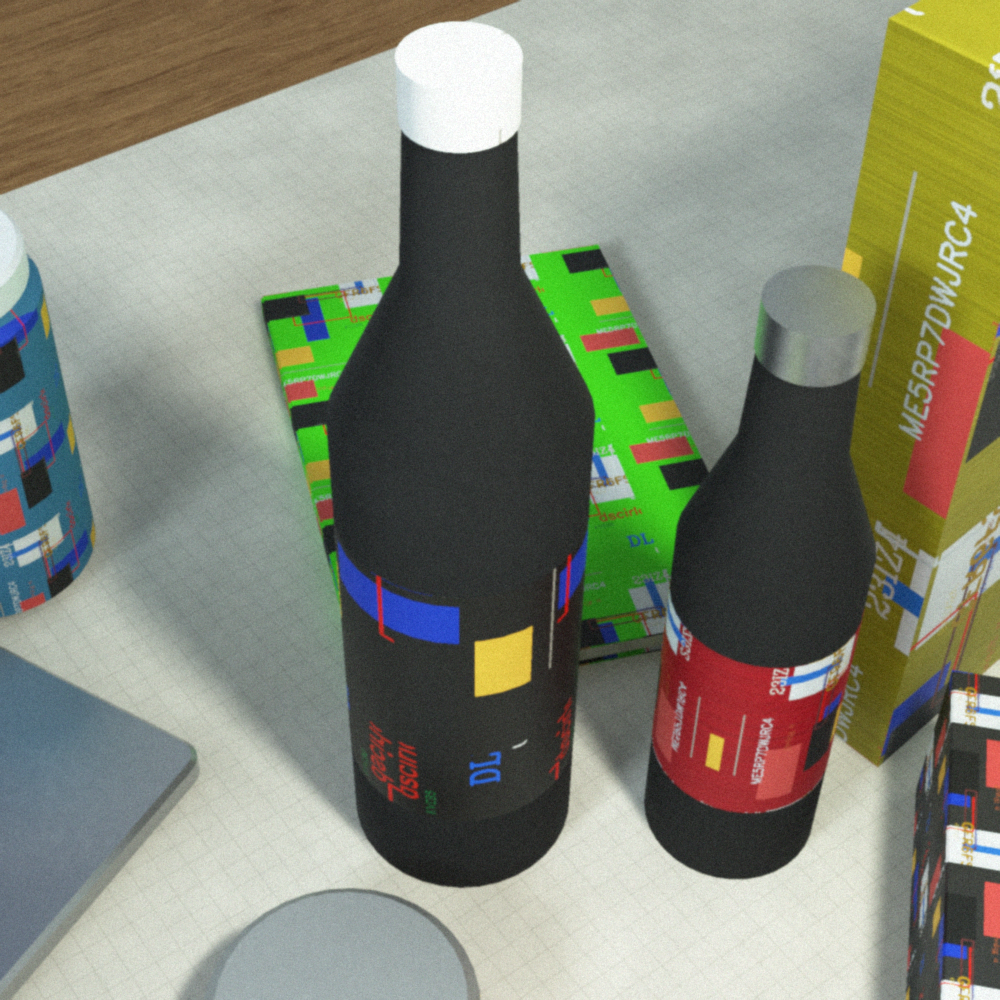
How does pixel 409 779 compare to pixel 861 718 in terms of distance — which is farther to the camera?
pixel 861 718

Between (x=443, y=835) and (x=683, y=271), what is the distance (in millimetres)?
354

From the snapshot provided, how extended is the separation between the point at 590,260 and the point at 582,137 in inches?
4.56

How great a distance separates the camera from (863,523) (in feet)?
1.712

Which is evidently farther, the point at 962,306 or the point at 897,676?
the point at 897,676

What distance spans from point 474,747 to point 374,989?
0.260 ft

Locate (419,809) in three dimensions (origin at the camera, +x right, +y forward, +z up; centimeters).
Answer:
(-2.6, 58.4, -10.1)

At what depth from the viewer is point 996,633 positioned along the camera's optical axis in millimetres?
664

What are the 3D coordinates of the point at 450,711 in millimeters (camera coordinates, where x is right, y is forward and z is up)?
(-15, 543, -64)

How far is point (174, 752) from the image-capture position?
637mm

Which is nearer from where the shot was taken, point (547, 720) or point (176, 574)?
point (547, 720)

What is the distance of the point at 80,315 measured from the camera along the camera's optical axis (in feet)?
2.697

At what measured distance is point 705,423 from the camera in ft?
2.548

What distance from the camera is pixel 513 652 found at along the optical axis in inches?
20.81

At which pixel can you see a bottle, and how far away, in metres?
(461, 497), 0.479 metres

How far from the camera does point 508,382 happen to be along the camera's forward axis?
0.470m

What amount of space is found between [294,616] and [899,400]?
10.35 inches

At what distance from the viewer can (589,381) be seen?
2.554ft
